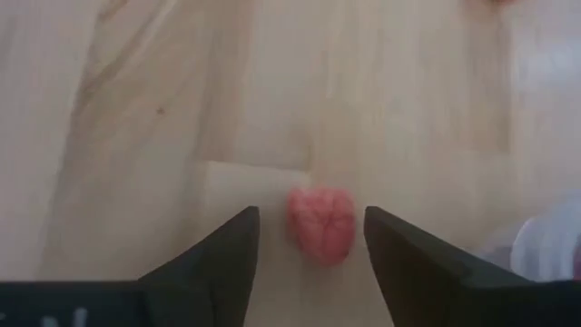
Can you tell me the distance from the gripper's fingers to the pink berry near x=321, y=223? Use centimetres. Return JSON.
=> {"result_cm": 0.4}
